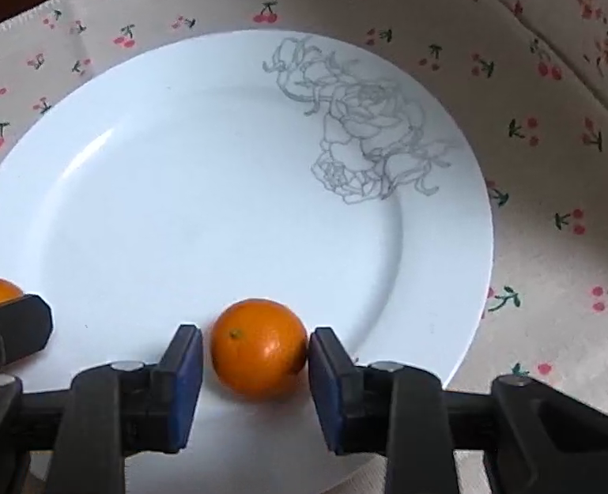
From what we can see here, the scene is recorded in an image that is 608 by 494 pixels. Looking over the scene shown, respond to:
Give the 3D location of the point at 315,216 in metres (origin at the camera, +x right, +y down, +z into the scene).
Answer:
(0.004, -0.011, 0.212)

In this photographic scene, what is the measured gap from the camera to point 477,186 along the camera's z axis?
0.195m

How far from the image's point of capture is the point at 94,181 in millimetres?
237

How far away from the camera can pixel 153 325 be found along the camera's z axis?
0.199m

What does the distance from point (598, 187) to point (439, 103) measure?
0.077 metres

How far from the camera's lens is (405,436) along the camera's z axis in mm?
79

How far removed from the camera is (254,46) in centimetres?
25.1

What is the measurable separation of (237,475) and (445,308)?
7.9 centimetres

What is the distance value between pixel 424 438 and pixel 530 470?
0.63 inches

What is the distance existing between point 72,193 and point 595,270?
0.206 metres

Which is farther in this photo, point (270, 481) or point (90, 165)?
point (90, 165)

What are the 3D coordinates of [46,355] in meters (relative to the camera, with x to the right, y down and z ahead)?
(-0.091, 0.040, 0.195)

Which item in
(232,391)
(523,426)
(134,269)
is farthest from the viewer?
(134,269)

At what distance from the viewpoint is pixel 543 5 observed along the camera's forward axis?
18.4 centimetres

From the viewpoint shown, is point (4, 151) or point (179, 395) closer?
point (179, 395)

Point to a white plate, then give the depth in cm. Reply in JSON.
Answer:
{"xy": [178, 209], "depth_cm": 22.4}

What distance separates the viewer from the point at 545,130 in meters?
0.208

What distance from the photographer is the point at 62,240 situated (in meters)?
0.223
